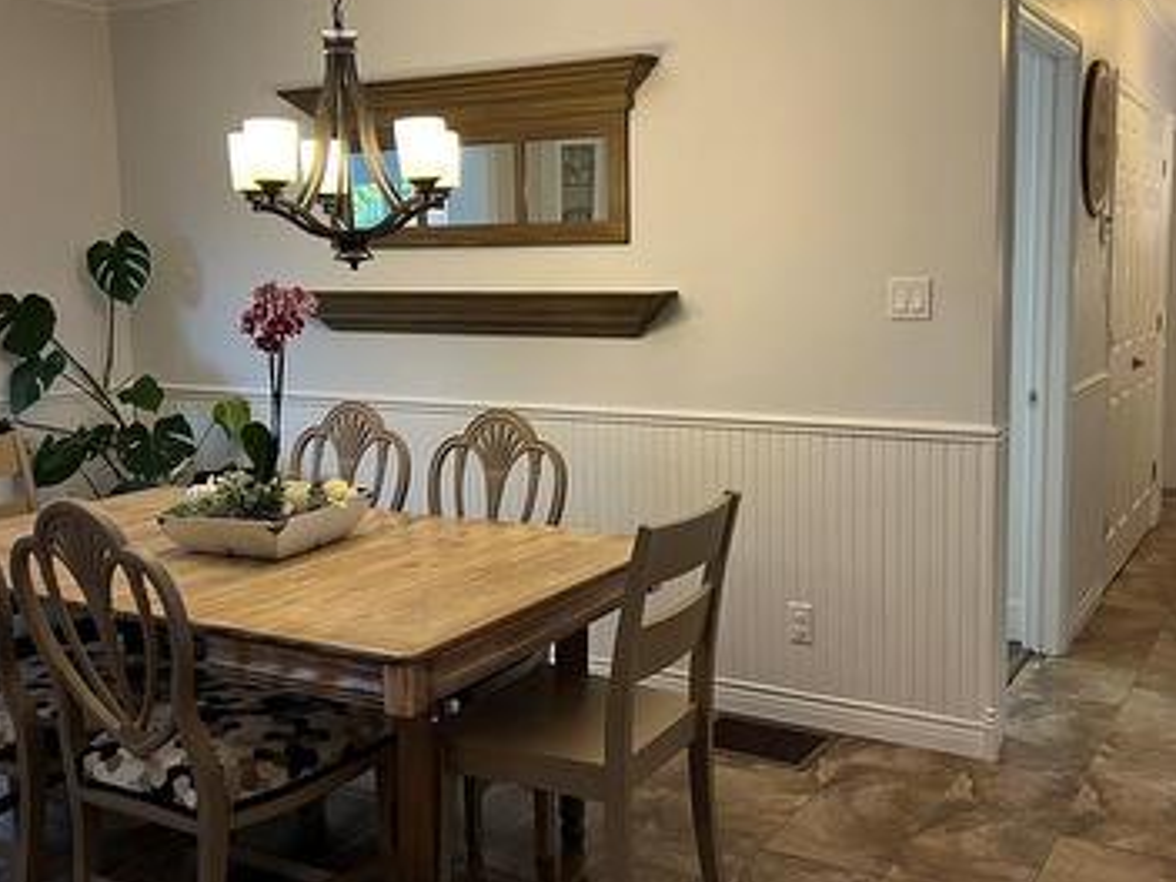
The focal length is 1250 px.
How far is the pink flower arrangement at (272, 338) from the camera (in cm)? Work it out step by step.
Endpoints: (312, 293), (274, 453)
Actual size ≈ 36.4 cm
Size in pixels = √((312 - 274)² + (453 - 293)²) = 164 px
Depth = focal length × actual size / size in pixels = 1250 × 36.4 / 164 = 277.4 cm
